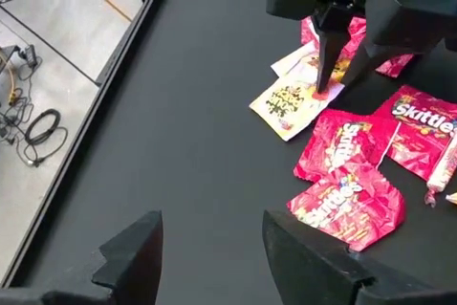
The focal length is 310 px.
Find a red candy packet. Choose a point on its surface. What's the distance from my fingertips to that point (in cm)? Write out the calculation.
Where the fingertips would meet: pixel (213, 229), depth: about 11.0 cm
Red candy packet: pixel (349, 134), depth: about 30.0 cm
Ahead = object depth - fingertip depth = 30.0 - 11.0 = 19.0 cm
Right of the fingertips: about 15.0 cm
Down from the fingertips: about -5.9 cm
Straight-line distance = sqrt(ahead^2 + right^2 + down^2) = sqrt(19.0^2 + 15.0^2 + (-5.9)^2) = 24.9 cm
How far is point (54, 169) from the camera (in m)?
1.89
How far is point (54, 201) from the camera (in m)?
0.45
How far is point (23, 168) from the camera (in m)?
2.06
